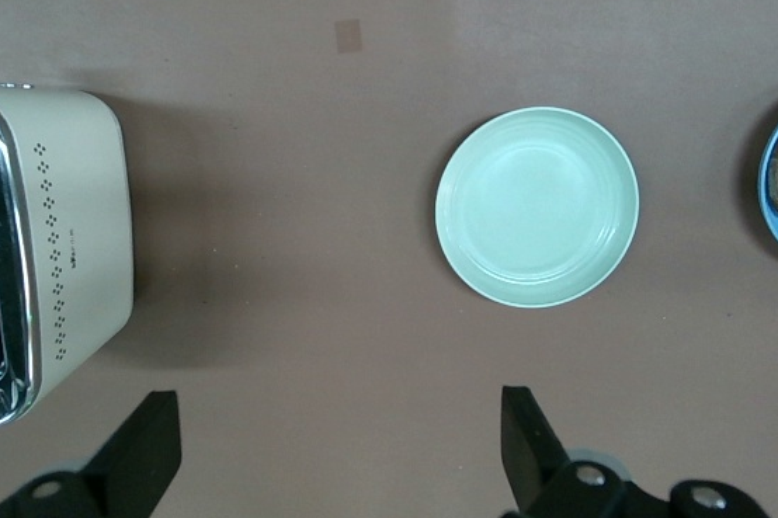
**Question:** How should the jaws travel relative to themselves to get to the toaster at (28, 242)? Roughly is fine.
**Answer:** 232 mm to the left, then 11 mm up, then 211 mm forward.

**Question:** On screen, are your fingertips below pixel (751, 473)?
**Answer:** No.

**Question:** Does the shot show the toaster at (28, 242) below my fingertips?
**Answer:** No.

